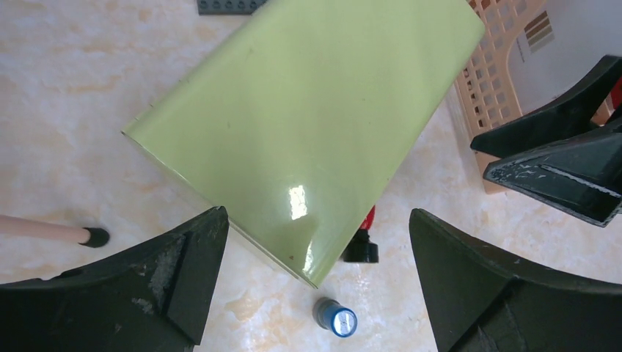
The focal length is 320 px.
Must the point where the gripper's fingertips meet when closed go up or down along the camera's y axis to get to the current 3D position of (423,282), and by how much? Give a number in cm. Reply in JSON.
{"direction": "down", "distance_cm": 2.4}

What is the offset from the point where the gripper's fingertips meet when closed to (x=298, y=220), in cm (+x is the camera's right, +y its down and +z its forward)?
(-1.1, 0.8, 4.5)

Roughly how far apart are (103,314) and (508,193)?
533mm

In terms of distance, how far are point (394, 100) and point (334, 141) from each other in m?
0.062

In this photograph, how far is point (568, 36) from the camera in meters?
0.353

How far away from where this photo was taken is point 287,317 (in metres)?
0.357

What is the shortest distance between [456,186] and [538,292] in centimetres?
42.6

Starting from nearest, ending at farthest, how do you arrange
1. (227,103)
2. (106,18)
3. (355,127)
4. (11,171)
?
1. (227,103)
2. (355,127)
3. (11,171)
4. (106,18)

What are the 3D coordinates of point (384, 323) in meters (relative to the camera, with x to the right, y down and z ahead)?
(0.083, 0.180, 0.384)

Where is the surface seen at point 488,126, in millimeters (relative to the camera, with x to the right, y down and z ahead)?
(246, -71, 449)

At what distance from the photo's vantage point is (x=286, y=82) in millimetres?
204

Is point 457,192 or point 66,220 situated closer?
point 66,220

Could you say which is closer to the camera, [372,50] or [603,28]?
[372,50]

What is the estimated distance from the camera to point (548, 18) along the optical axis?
0.369 metres

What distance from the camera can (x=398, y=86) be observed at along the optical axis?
24.1 cm

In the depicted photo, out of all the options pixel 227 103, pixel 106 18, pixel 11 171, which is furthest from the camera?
pixel 106 18

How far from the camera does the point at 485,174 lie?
23.4 cm

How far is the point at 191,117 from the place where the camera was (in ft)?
0.589

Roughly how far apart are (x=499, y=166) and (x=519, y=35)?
27.2cm

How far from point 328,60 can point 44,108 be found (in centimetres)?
32.8

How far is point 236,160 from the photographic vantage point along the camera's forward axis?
0.609ft

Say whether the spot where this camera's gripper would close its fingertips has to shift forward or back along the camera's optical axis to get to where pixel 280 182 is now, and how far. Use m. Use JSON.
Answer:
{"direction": "forward", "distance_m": 0.044}

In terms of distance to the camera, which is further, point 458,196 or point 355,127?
point 458,196

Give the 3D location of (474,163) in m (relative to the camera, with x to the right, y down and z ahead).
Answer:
(0.237, -0.019, 0.474)

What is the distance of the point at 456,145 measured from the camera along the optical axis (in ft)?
1.549

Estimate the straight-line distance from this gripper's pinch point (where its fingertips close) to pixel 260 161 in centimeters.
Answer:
6.0

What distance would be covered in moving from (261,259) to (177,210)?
109 mm
